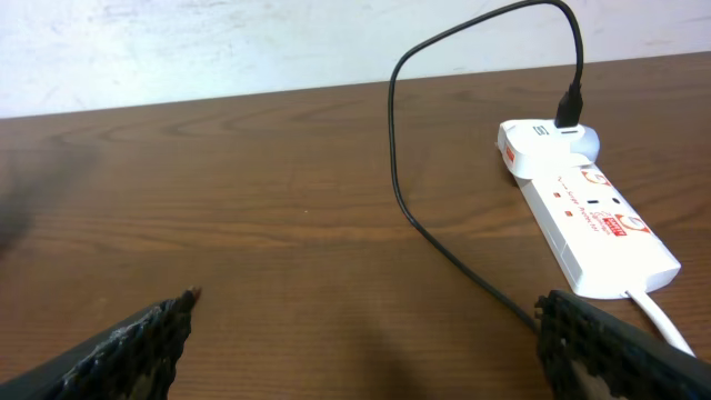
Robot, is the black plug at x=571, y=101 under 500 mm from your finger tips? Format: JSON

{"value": true}

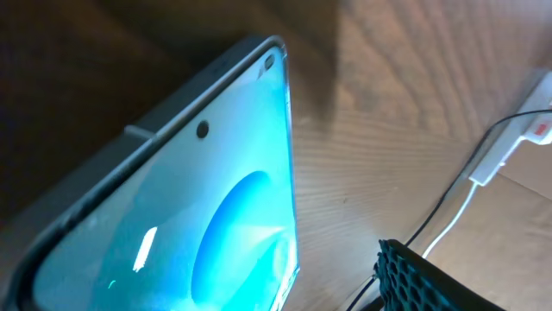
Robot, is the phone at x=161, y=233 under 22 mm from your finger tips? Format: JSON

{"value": false}

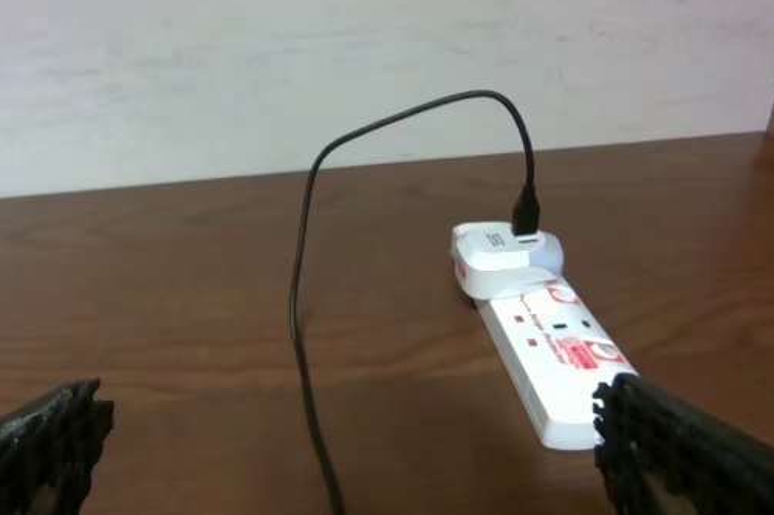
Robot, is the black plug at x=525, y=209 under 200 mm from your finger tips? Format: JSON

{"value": false}

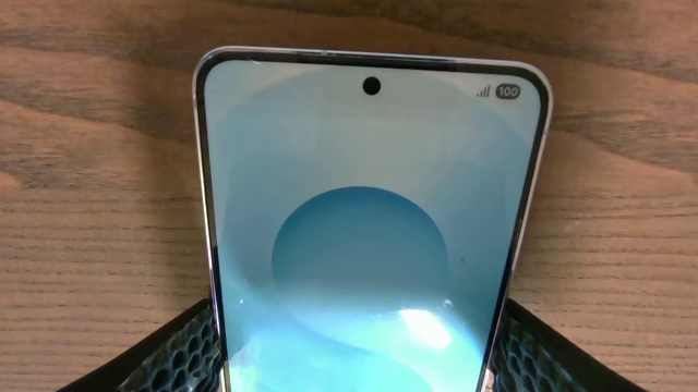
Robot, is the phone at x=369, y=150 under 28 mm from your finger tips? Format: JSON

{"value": false}

